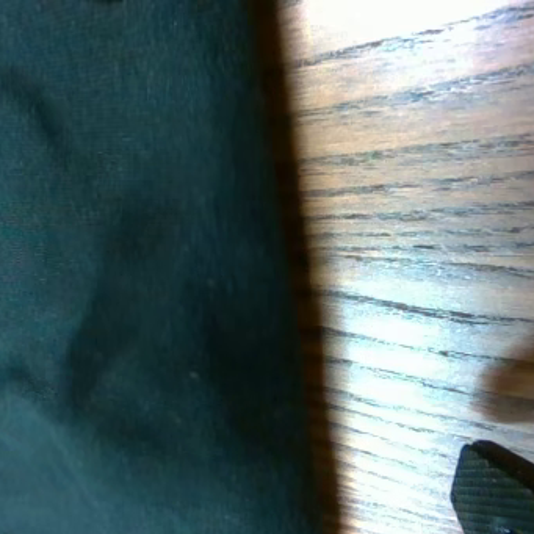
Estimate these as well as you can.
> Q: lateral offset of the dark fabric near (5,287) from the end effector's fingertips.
The side offset from the fingertips to the dark fabric near (5,287) works out to 59 millimeters left.
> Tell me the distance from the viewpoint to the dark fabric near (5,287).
The dark fabric near (5,287) has a depth from the camera of 140 millimeters.
